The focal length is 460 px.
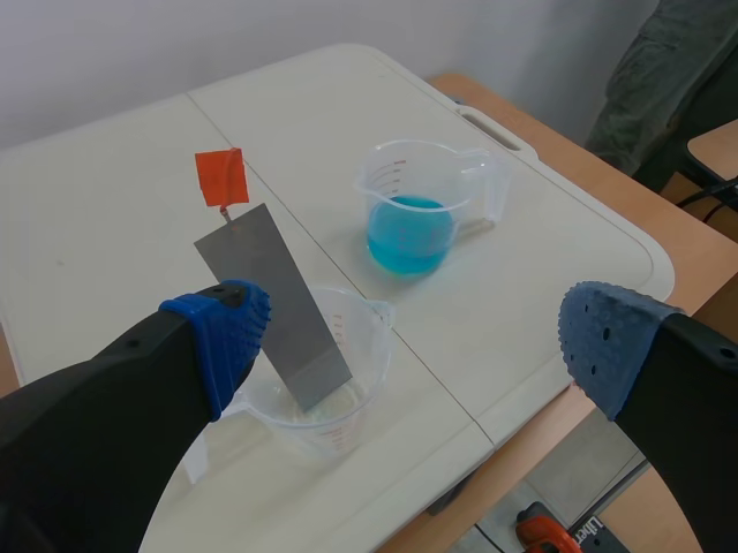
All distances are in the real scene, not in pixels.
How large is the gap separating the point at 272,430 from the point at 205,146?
1.090 ft

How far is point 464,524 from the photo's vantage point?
0.482 metres

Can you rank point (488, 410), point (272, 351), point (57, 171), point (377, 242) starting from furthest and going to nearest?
point (57, 171), point (377, 242), point (488, 410), point (272, 351)

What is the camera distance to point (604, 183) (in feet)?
2.719

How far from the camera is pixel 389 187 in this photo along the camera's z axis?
0.408m

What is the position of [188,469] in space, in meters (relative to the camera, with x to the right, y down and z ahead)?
(-0.117, 0.117, 0.285)

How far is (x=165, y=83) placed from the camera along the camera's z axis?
675 millimetres

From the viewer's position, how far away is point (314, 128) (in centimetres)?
52.4

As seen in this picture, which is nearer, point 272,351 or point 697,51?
point 272,351

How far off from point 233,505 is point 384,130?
16.28 inches

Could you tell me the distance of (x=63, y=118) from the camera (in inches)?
24.35

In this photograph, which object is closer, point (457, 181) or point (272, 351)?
point (272, 351)

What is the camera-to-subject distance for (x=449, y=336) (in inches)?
14.30

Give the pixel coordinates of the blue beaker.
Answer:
(412, 206)

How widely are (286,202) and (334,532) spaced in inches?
11.72

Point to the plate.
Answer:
(275, 308)

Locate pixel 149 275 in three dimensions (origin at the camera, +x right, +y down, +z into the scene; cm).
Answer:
(-19.3, -0.8, 38.9)

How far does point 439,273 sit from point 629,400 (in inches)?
12.20

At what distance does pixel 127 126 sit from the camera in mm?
514
